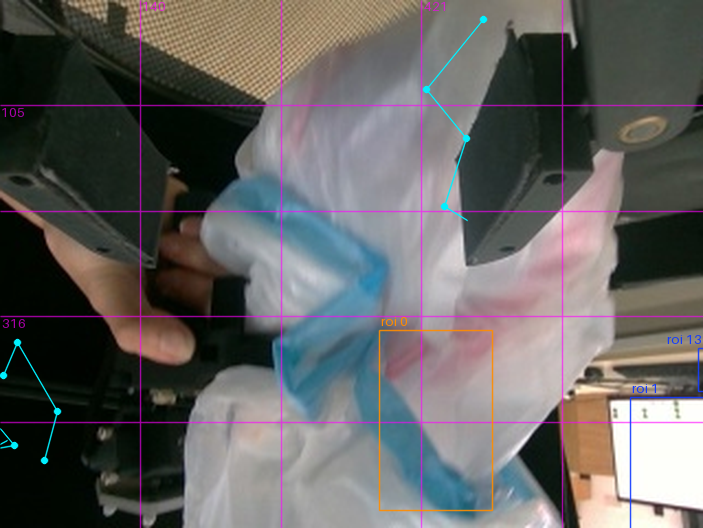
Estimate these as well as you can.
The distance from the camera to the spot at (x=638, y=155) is one hundred five centimetres.
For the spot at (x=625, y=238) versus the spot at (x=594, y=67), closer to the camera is the spot at (x=594, y=67).
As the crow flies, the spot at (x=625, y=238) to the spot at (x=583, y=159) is one hundred three centimetres.
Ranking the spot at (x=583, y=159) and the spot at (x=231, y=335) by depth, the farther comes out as the spot at (x=231, y=335).
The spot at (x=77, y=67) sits eight centimetres from the camera.
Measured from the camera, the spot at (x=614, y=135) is seven centimetres away.
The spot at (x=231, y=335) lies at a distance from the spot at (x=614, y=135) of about eighteen centimetres.
